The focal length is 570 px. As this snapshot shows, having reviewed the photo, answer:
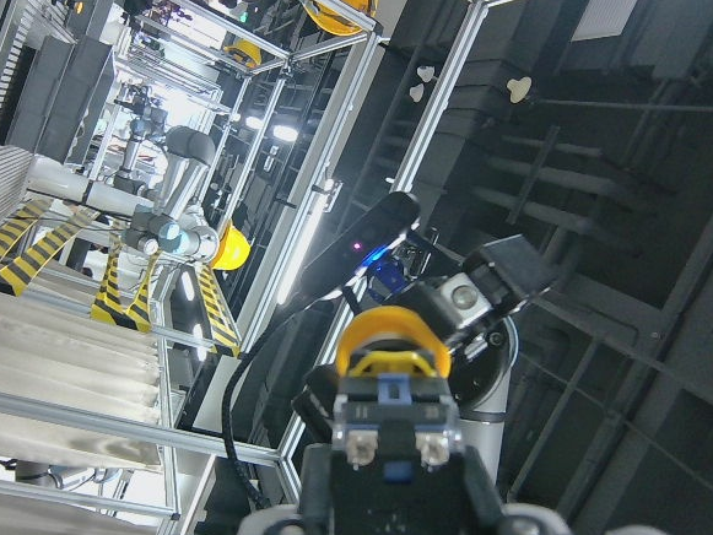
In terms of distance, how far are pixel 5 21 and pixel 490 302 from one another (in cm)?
165.5

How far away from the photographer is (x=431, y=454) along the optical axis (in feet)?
0.425

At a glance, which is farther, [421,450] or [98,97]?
[98,97]

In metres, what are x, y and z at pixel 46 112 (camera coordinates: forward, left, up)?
(1.684, 0.926, 0.463)

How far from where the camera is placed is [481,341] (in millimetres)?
252

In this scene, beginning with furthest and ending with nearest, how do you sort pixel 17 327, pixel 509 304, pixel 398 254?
pixel 17 327, pixel 398 254, pixel 509 304

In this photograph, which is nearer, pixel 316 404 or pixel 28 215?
pixel 316 404

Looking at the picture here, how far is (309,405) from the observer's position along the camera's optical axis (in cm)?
23.8

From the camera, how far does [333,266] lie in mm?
340

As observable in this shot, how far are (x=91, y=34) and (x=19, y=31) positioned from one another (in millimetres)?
576

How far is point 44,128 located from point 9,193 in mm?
694

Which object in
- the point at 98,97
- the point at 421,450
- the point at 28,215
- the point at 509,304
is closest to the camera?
the point at 421,450

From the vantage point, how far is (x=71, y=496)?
2.043 m

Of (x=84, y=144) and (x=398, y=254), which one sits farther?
(x=84, y=144)

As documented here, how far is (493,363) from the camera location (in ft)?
0.986

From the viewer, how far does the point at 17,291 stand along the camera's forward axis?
1.675 meters

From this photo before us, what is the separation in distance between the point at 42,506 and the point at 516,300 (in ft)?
7.337

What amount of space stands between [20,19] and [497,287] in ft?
5.701

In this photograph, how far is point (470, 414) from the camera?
1.087ft

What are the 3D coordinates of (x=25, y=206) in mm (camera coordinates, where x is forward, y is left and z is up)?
(2537, 1493, 274)

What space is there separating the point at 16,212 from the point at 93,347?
96.6cm

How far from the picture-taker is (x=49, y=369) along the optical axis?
2772mm

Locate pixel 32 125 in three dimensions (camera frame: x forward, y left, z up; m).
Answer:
(1.682, 0.966, 0.423)
